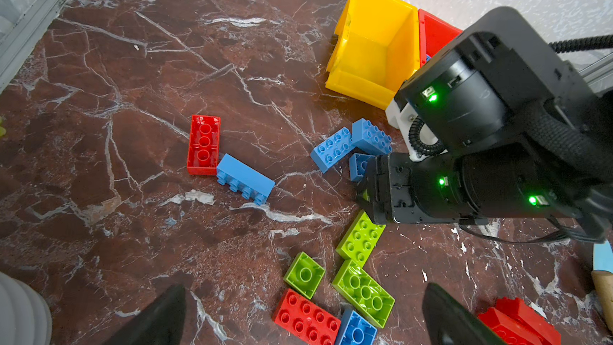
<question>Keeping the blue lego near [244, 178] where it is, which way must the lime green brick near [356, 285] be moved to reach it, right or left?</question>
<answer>left</answer>
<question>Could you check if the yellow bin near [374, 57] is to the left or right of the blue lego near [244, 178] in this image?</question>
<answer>right</answer>
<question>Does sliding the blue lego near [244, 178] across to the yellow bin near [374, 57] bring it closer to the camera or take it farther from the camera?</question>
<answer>farther</answer>
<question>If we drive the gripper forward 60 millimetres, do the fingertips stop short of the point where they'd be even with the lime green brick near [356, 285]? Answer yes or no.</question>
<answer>yes</answer>
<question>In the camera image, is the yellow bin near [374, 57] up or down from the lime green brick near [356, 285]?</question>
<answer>up</answer>
